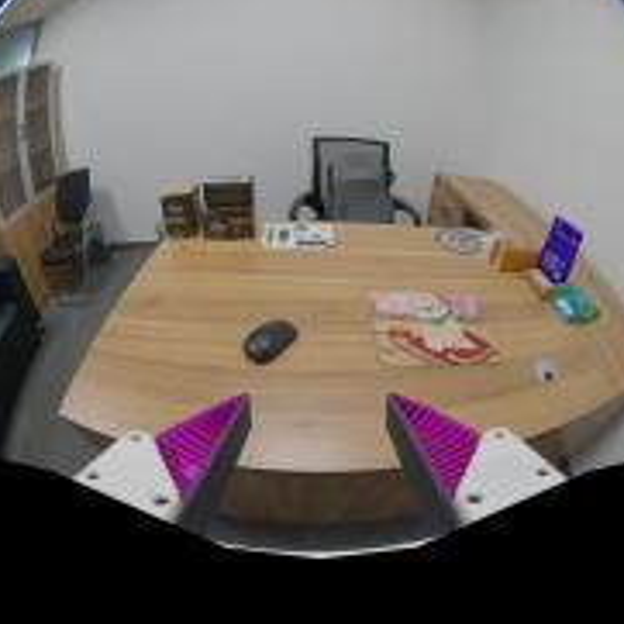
Is it the spot at pixel column 184, row 312 or the spot at pixel column 274, row 156 that's closer to the camera?
Answer: The spot at pixel column 184, row 312
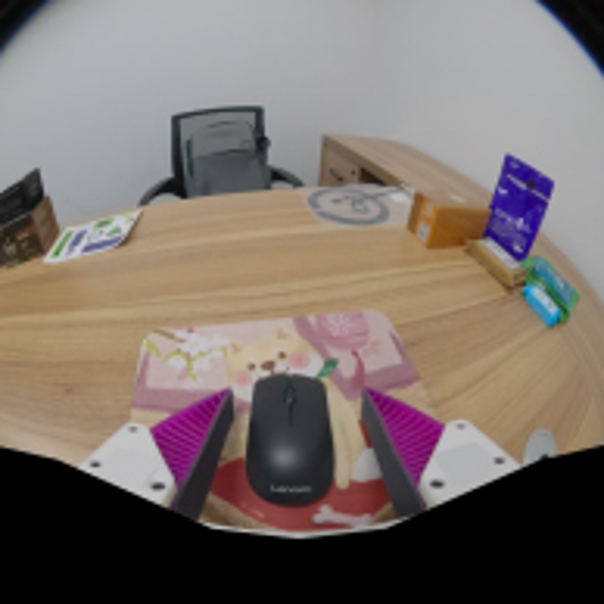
Is it the spot at pixel column 372, row 365 or the spot at pixel column 175, row 94 that's closer to the camera?
Answer: The spot at pixel column 372, row 365
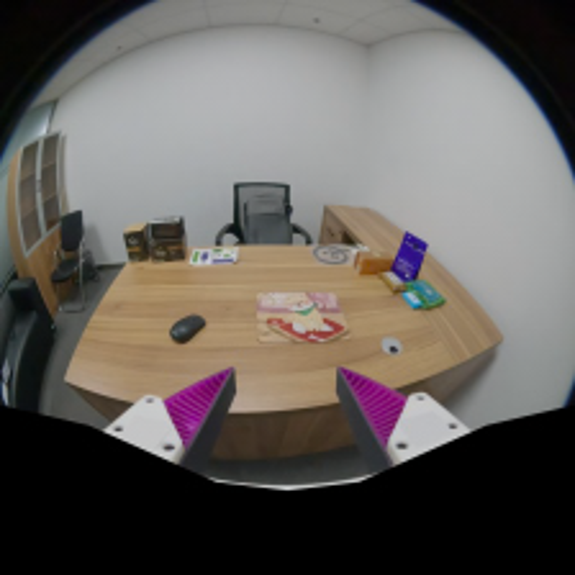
Is it the spot at pixel column 142, row 227 or the spot at pixel column 188, row 411 that's closer to the camera?
Answer: The spot at pixel column 188, row 411
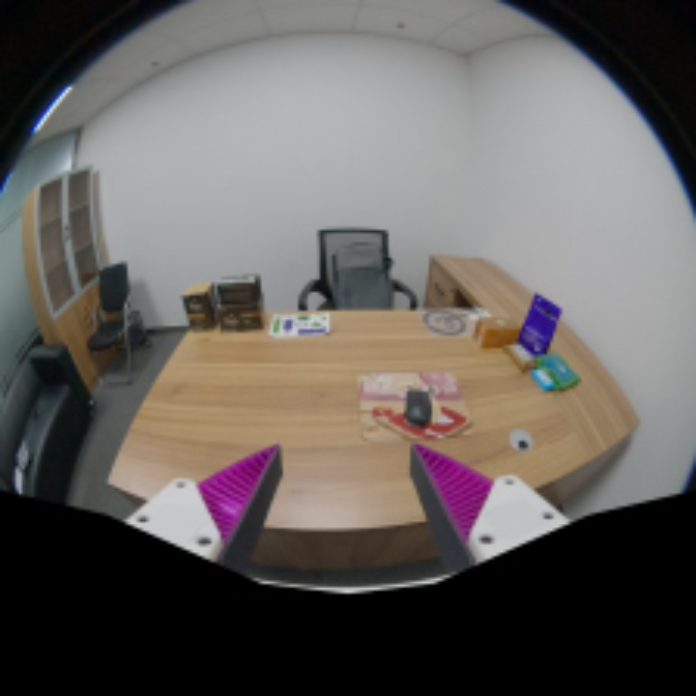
Is it the spot at pixel column 461, row 200 or the spot at pixel column 548, row 231 that's closer to the camera?
Answer: The spot at pixel column 548, row 231
